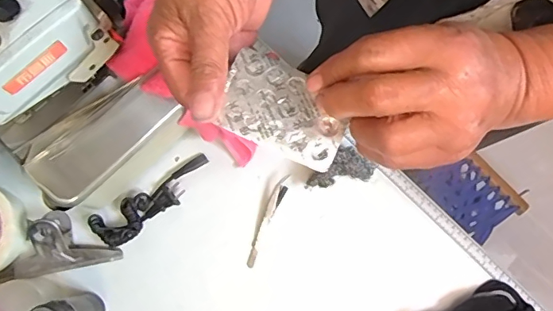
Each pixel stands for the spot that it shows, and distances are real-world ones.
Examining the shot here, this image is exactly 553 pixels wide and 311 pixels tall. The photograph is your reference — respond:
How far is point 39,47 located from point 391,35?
10.69 inches

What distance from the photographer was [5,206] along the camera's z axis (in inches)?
22.28

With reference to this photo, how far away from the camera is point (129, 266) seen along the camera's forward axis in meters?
0.57

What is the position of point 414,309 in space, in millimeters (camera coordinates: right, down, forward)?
(161, 180, 564)

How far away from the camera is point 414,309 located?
564mm

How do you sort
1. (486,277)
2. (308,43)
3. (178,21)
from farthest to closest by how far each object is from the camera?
1. (308,43)
2. (486,277)
3. (178,21)

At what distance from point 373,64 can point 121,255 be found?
42.3 centimetres

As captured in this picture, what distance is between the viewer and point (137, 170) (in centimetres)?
58.3

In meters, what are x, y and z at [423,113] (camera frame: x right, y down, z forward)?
(0.081, -0.023, 0.268)

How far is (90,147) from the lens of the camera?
49.5 centimetres

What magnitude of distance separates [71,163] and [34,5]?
172mm

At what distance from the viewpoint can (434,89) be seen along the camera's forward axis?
260mm

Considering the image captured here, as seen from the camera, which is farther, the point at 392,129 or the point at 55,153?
the point at 55,153

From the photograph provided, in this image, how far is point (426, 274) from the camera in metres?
0.58

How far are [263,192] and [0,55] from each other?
1.064 feet

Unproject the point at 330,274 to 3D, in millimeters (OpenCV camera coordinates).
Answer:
(66, 146, 587)

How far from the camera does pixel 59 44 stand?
0.39 meters

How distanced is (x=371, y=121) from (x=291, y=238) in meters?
0.34

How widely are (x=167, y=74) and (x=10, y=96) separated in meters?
0.16

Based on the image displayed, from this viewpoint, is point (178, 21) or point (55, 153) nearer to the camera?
point (178, 21)

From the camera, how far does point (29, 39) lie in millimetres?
370

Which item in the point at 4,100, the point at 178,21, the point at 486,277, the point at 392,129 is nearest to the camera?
the point at 392,129

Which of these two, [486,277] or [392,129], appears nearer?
[392,129]
